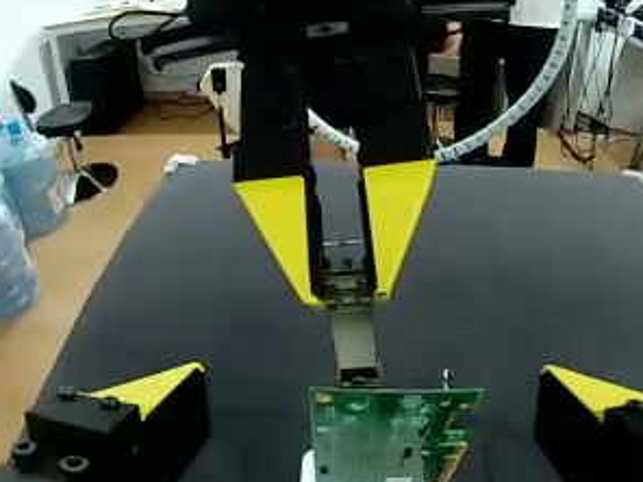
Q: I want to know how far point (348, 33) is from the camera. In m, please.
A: 0.151 m
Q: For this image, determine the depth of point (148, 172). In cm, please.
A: 215.4 cm
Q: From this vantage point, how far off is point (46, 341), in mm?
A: 1286 mm
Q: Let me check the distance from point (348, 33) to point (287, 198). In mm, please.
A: 63 mm
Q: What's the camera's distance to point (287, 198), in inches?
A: 5.8 in
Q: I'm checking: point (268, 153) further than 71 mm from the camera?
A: Yes
